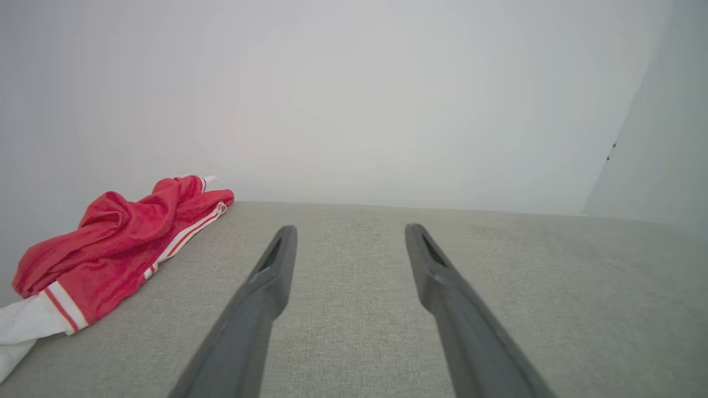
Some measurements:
(1) Compare the depth of the point at (185, 101) and the point at (266, 212). Which is farther? Answer in JSON.
Solution: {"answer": "point at (185, 101)"}
(2) Compared to the point at (167, 220), how much farther from the lens is the point at (569, 28), in mm? Answer in JSON.
Solution: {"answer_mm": 215}
(3) What depth does the camera see the point at (312, 215) at, in mm? Answer in JSON.
Solution: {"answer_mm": 438}
(4) How far is the point at (336, 20) from where the picture was taken, in mm? Answer in JSON.
Solution: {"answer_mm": 500}
